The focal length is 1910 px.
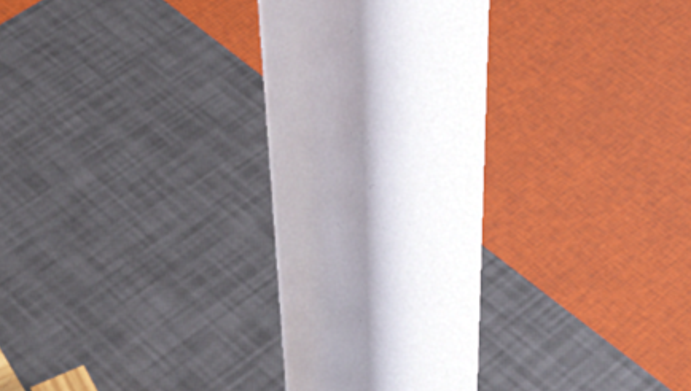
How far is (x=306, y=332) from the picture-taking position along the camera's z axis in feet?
2.522

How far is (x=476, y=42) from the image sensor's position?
677mm

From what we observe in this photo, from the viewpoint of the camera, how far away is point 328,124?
679 millimetres

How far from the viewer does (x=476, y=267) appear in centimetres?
77.0

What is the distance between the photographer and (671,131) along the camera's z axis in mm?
2426
